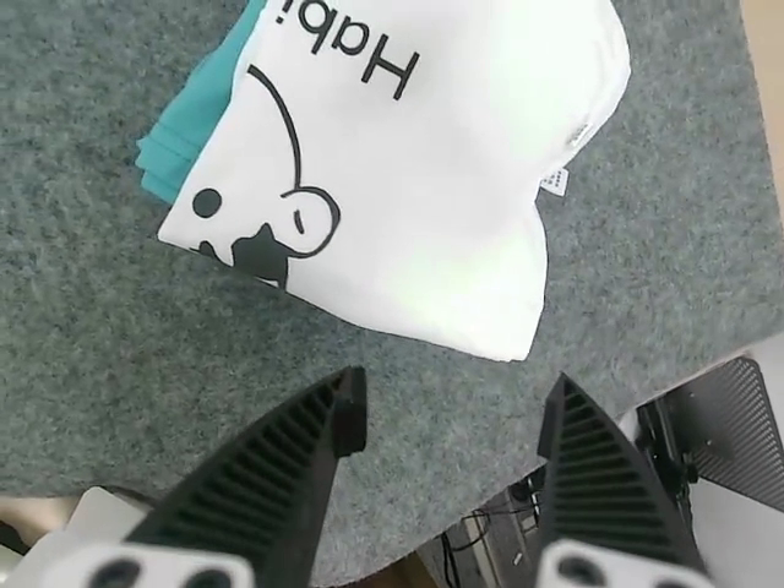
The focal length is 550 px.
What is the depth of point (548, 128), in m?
0.223
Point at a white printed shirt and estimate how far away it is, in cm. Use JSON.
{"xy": [404, 184], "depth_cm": 21.0}
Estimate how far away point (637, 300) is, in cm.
33.3
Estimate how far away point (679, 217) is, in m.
0.340
